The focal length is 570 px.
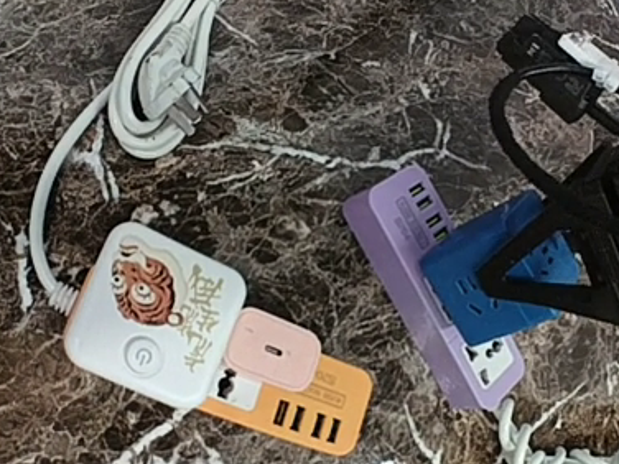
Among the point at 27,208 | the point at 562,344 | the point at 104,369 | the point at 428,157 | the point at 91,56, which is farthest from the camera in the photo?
the point at 562,344

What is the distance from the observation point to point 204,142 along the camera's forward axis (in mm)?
316

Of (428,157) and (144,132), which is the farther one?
(428,157)

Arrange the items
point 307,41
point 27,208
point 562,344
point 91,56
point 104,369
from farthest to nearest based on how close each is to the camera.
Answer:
point 562,344 > point 307,41 > point 91,56 > point 27,208 > point 104,369

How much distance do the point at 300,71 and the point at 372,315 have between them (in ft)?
0.527

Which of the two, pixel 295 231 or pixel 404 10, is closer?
pixel 295 231

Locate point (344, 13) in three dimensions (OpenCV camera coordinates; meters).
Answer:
(0.023, -0.155, 0.381)

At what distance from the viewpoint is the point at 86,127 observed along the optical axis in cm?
28.7

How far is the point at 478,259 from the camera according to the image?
0.280 m

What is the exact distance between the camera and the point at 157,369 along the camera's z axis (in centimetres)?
19.3

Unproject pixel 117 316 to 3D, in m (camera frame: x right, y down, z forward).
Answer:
(-0.068, 0.030, 0.190)

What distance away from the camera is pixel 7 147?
265 millimetres

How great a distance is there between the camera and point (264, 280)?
31.5 cm

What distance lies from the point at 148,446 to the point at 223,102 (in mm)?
196

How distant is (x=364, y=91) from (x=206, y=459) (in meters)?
0.252

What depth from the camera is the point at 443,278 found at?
0.978 feet

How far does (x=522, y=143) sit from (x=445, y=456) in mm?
255

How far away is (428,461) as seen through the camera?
0.337m

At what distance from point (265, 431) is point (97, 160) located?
0.540ft

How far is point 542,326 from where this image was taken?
405 millimetres

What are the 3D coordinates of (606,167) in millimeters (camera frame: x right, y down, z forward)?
(128, -28, 220)

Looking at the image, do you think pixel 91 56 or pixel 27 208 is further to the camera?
pixel 91 56

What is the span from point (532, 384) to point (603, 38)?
399 mm
